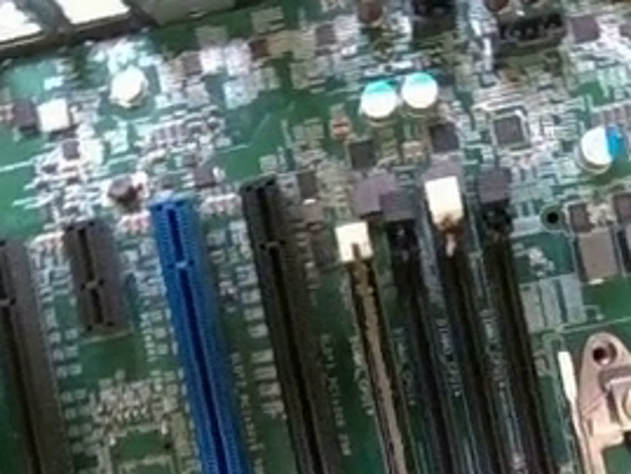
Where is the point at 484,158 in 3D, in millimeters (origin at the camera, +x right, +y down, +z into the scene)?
(38, -17, 212)

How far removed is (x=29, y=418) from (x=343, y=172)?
0.089 metres

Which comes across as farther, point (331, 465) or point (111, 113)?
point (111, 113)

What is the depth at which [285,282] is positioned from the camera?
20.2cm

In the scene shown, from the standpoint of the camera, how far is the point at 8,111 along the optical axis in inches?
8.73

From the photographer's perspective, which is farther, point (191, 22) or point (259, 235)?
point (191, 22)

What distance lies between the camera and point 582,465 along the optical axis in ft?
0.652

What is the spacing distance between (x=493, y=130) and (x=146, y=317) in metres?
0.090

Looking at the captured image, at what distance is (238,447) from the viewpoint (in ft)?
0.649

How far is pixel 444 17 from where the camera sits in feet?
0.674

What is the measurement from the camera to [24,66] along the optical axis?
0.224 meters

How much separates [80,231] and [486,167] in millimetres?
92

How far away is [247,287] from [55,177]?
52 millimetres

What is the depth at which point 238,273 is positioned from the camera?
213mm

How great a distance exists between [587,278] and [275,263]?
0.225 ft

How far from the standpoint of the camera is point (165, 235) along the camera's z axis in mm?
206

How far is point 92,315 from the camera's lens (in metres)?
0.202

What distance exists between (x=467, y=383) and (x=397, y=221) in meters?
0.040

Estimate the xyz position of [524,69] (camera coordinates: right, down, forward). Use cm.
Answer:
(4.7, -3.7, 21.5)

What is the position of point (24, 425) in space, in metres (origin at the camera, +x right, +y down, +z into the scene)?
(-0.064, 0.042, 0.201)
